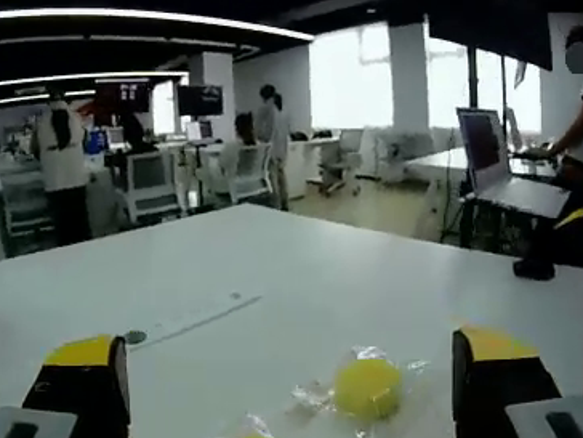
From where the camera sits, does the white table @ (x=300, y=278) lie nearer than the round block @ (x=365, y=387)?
no

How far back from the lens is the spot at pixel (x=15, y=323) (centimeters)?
approx. 46.3 centimeters

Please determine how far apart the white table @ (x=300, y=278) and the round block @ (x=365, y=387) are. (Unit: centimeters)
approx. 37.3 centimeters

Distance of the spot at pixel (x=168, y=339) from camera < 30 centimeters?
no

